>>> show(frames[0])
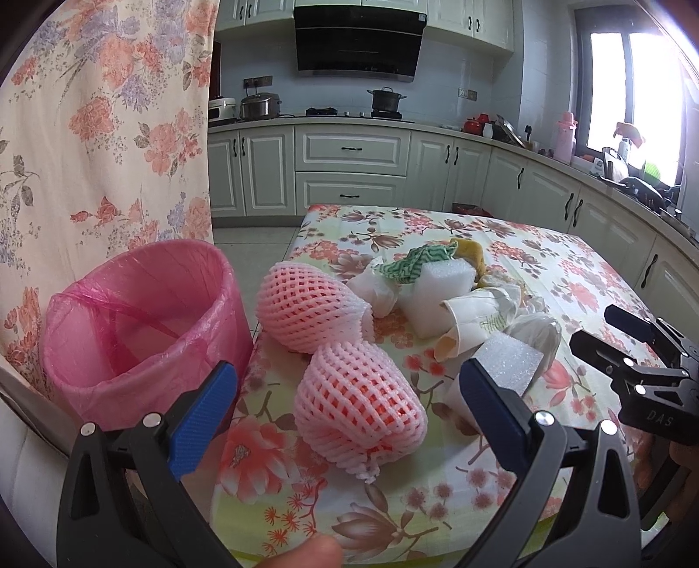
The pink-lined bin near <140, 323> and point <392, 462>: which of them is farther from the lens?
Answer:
pink-lined bin near <140, 323>
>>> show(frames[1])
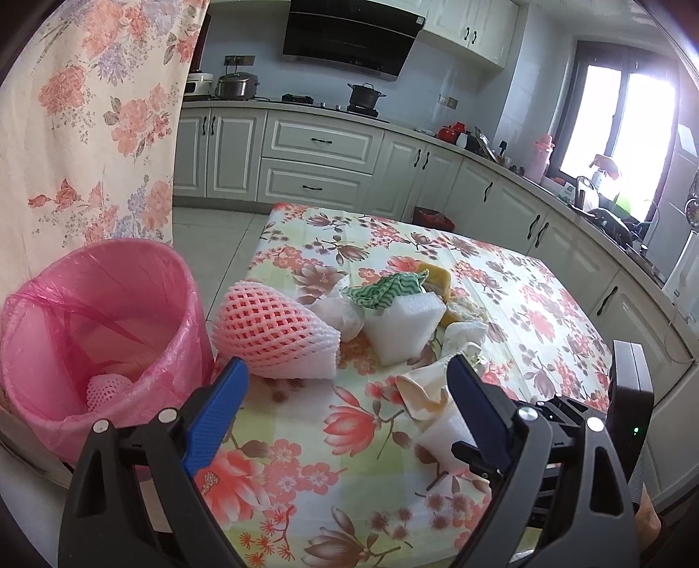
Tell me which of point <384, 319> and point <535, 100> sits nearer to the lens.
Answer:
point <384, 319>
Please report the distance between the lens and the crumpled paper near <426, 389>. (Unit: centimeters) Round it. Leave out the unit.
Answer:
25
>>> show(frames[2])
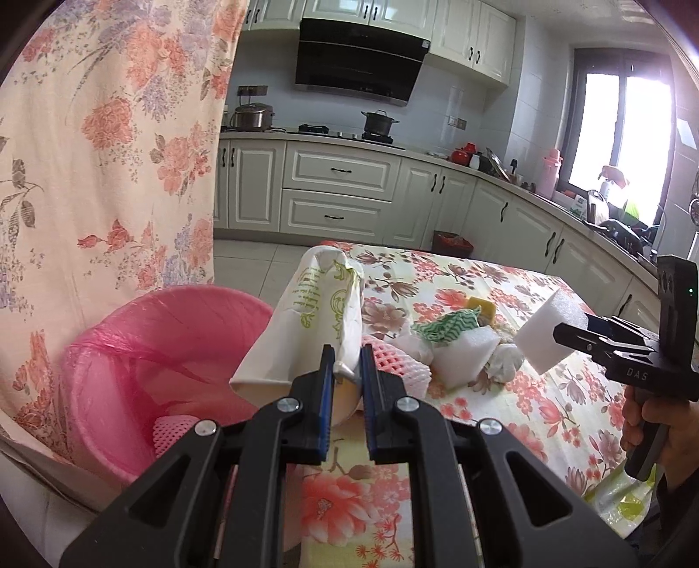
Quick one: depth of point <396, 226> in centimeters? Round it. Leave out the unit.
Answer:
185
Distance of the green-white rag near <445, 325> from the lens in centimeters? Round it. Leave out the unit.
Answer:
32
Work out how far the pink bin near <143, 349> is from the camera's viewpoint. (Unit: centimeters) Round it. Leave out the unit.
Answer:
26
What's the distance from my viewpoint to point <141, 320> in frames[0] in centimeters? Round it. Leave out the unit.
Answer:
31
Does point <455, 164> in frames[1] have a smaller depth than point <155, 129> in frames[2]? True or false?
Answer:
false
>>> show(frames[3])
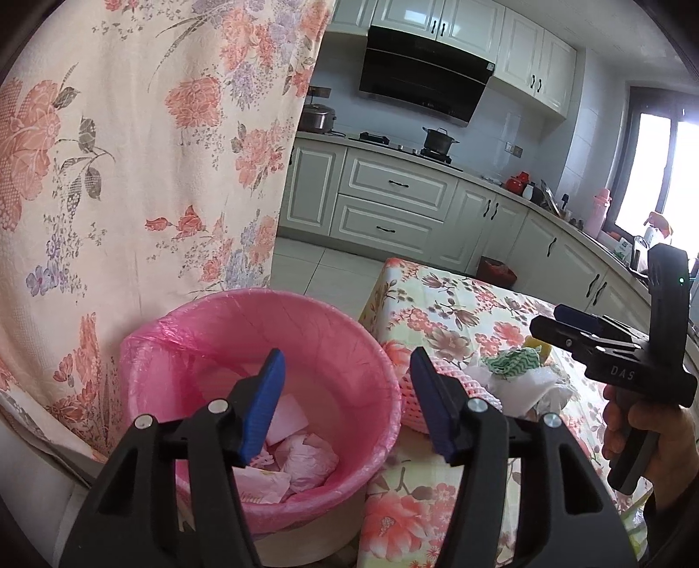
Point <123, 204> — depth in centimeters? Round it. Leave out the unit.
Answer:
19
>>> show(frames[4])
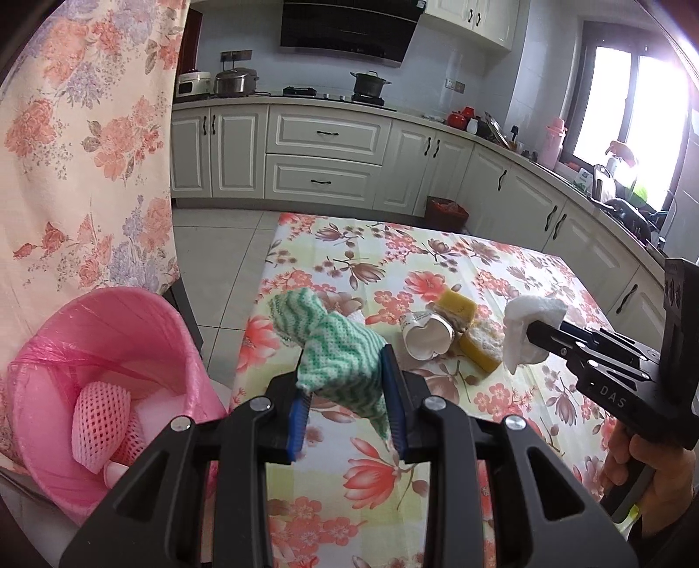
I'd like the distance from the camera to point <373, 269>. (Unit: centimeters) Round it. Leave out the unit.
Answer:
43
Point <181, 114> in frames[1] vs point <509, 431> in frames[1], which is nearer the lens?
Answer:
point <509, 431> in frames[1]
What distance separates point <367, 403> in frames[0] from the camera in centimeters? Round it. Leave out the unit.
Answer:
15
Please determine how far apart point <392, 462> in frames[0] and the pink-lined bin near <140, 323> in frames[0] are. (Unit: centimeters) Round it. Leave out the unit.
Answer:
37
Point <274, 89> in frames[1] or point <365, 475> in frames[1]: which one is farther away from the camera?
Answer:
point <274, 89> in frames[1]
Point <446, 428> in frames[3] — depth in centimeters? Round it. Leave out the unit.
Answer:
8
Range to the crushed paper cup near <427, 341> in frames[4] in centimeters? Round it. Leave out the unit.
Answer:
28
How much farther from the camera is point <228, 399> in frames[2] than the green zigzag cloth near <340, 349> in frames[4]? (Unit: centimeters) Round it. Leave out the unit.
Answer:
25
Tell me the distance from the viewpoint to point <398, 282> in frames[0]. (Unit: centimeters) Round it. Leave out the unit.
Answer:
29
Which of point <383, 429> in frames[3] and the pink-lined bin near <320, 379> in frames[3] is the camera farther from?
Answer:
pink-lined bin near <320, 379> in frames[3]
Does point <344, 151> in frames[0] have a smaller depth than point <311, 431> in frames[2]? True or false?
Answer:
false
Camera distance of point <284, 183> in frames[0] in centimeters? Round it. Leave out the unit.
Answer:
170
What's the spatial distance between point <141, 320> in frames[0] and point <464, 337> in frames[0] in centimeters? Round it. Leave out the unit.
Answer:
41
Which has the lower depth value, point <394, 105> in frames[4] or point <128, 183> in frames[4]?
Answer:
point <128, 183> in frames[4]
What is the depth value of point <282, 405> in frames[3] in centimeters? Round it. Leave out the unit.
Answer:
33
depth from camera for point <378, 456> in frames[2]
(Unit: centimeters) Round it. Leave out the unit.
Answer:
7
